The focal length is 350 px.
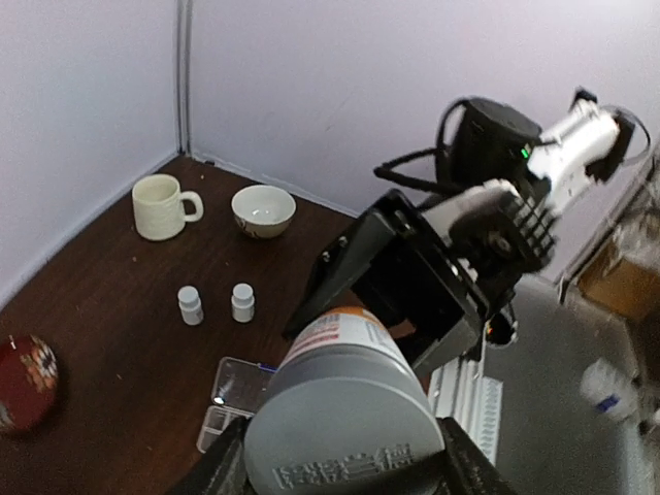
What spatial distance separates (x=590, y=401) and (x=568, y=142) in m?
0.499

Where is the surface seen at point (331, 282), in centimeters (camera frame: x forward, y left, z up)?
(17.0, 0.4, -1.2)

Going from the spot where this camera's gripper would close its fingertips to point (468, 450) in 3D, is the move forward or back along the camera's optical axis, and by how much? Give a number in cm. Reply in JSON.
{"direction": "back", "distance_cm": 2.1}

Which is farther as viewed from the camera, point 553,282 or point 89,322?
point 553,282

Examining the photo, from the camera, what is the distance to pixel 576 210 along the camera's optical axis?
0.606m

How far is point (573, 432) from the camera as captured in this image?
48.0 centimetres

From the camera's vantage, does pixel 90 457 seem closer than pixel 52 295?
Yes

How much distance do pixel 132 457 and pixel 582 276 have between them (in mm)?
953

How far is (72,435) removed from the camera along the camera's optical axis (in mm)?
314

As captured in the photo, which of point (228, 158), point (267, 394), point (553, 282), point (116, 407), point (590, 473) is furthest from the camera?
point (228, 158)

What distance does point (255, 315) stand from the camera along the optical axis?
52.2 cm

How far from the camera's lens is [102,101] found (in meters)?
0.527

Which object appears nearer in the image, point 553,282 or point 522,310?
point 522,310

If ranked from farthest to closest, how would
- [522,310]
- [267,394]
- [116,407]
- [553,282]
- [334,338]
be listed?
[553,282]
[522,310]
[116,407]
[334,338]
[267,394]

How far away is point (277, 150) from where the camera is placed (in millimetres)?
781

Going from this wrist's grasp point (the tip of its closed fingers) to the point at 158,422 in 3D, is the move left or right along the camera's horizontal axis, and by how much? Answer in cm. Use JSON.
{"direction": "left", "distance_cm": 23.3}

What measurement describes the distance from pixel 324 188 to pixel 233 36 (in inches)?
16.30

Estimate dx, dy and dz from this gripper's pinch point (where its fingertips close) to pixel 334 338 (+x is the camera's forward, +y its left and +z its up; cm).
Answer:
(1.1, 0.3, 2.8)

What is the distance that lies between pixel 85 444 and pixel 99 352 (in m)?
0.138

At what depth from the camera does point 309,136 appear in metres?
0.732

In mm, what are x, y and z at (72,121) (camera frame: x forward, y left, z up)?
(478, 495, 254)

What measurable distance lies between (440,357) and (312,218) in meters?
0.561

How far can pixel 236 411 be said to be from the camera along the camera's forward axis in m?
0.405

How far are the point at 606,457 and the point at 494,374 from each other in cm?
30.9

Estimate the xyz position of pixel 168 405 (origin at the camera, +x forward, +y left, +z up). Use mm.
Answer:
(388, 223, -193)

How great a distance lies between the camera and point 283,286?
0.573 m

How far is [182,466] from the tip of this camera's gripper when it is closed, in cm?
37.2
